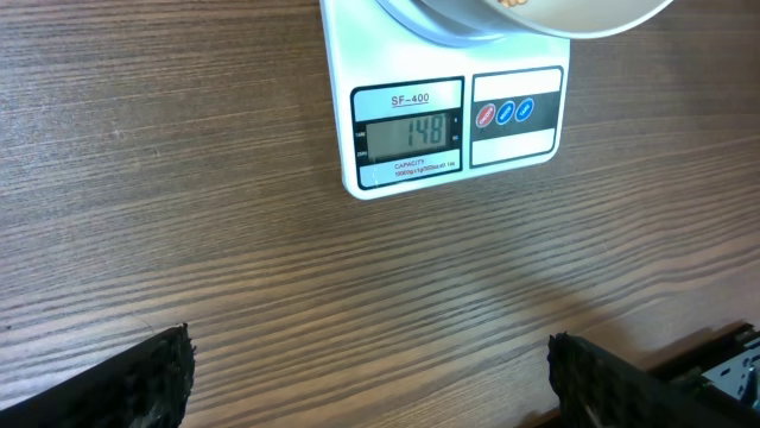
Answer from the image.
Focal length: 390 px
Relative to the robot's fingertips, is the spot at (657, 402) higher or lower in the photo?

In the photo, the spot at (657, 402) appears lower than the robot's fingertips.

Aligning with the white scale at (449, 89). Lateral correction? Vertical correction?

38 mm to the right and 40 mm up.

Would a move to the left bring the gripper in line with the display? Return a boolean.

False

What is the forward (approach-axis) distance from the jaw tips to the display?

The display is 139 mm ahead.

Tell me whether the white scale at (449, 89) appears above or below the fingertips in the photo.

The white scale at (449, 89) appears above the fingertips in the photo.

